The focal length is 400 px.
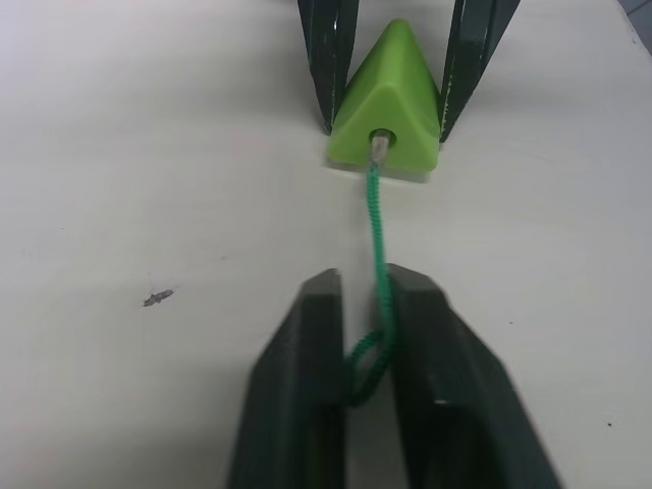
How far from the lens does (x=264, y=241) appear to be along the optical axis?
4.24 inches

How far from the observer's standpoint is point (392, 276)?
84 mm

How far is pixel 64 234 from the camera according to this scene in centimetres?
11.1

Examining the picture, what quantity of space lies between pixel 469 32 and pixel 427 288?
0.232 ft

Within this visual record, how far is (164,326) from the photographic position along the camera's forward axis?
0.317ft

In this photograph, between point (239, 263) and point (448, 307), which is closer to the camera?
point (448, 307)

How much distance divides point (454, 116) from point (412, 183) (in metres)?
0.022

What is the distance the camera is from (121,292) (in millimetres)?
102

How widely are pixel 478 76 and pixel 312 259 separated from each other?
0.216ft

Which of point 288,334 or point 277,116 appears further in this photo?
point 277,116

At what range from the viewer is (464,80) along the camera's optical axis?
10.6cm

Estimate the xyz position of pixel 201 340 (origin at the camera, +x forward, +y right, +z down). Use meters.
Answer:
(0.094, -0.029, 0.023)

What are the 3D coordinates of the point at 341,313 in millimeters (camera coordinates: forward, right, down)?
(73, 3, 13)

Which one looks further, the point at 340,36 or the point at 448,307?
the point at 340,36

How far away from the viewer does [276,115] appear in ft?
0.426

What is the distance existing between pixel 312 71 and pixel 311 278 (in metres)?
0.059

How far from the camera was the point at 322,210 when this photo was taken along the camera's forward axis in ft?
0.370
